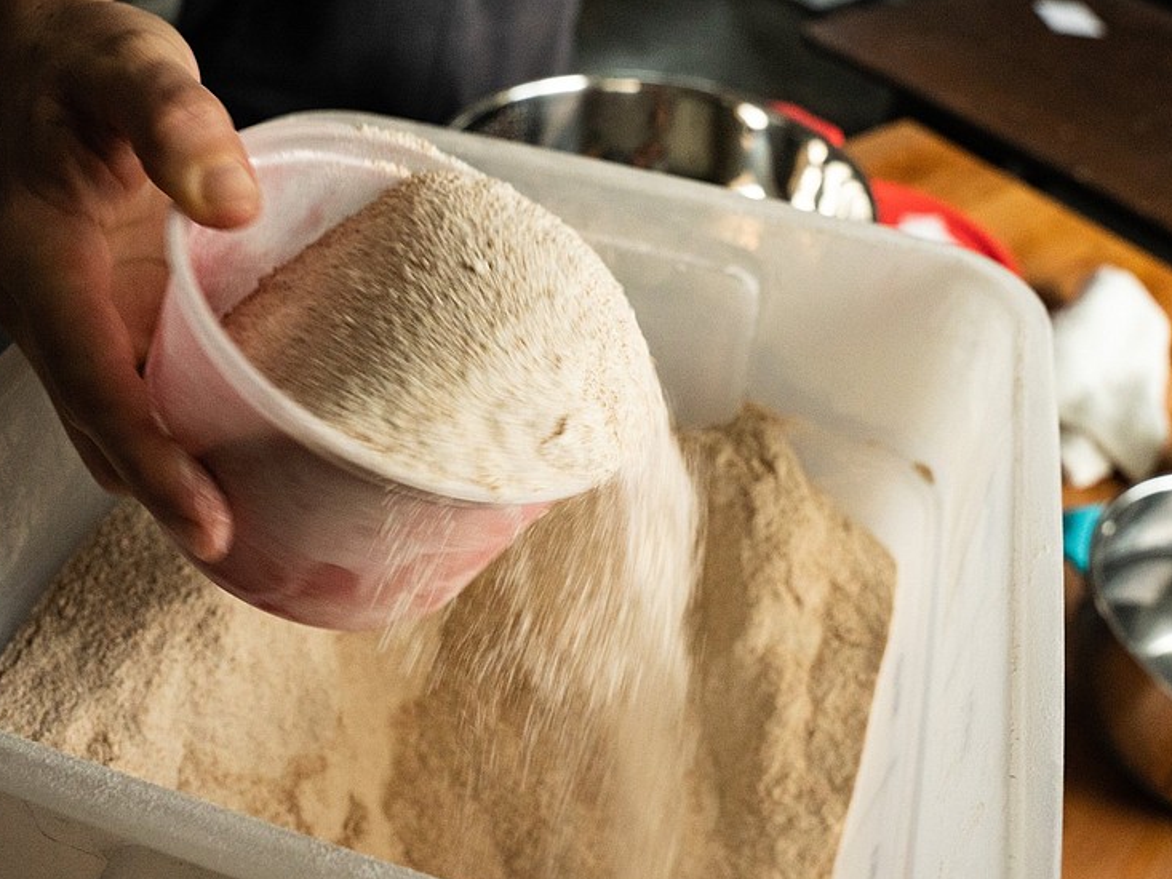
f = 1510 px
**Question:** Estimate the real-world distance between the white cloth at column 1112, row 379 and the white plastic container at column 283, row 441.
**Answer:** Roughly 589 mm.

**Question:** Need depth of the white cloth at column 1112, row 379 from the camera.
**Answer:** Roughly 925 mm.

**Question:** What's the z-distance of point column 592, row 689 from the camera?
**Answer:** Roughly 716 mm.

